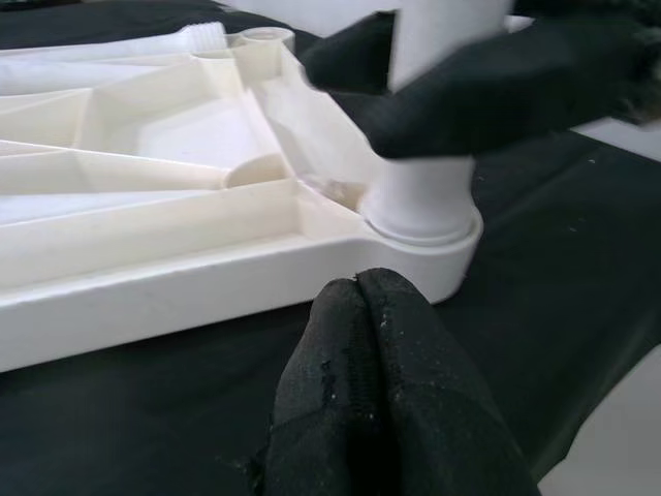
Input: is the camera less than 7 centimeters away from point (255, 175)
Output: no
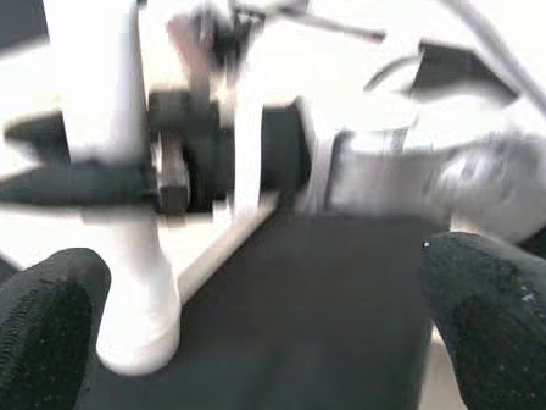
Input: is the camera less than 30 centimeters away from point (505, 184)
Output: yes
